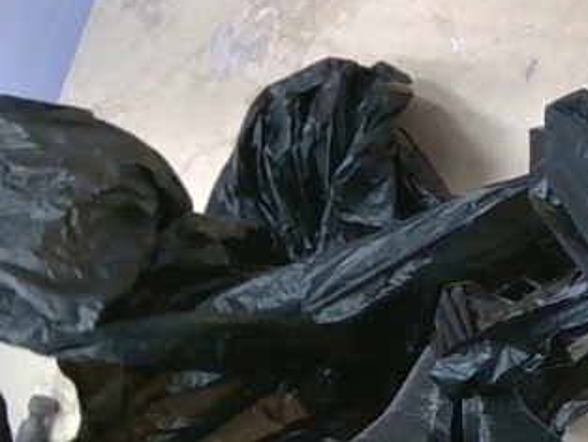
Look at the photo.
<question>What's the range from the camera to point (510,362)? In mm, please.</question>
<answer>Estimated at 118 mm.</answer>
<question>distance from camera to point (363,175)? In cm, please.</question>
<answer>35.1 cm, roughly.</answer>
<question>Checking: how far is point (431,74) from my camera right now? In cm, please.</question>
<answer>It's roughly 42.4 cm from the lens.</answer>
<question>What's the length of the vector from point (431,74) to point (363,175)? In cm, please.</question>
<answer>About 10.1 cm apart.</answer>
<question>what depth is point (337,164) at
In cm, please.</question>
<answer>36.0 cm or so.</answer>
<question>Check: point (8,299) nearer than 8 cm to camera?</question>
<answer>no</answer>
